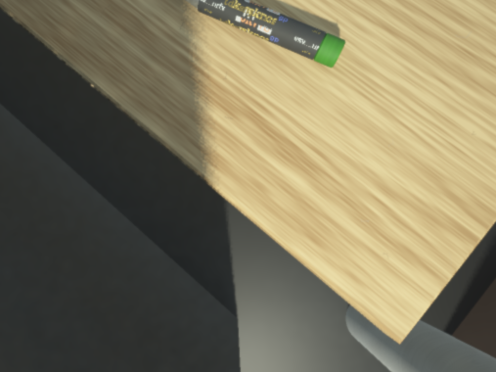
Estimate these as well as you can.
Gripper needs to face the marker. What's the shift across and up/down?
Right by 2.5 centimeters, up by 2.8 centimeters
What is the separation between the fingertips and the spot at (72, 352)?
25.2 centimeters
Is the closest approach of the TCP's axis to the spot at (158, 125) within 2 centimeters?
No
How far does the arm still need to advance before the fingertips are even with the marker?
20.6 centimeters
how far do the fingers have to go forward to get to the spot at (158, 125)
19.2 centimeters
